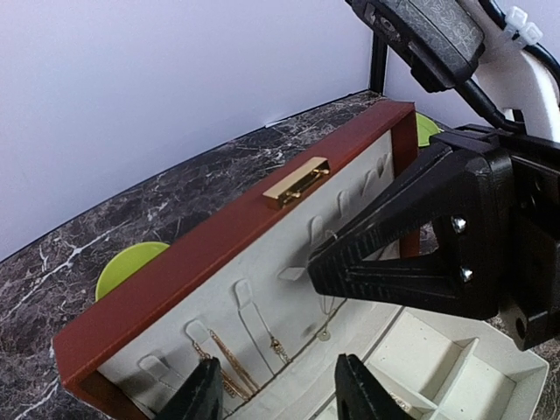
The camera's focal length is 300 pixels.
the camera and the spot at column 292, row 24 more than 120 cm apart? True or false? False
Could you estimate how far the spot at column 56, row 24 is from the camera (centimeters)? Its depth is about 30.2 cm.
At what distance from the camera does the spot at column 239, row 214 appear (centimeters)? 12.0 cm or so.
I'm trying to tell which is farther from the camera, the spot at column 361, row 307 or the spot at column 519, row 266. The spot at column 361, row 307, I'd say.
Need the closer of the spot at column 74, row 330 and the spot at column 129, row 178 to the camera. I'd say the spot at column 74, row 330.
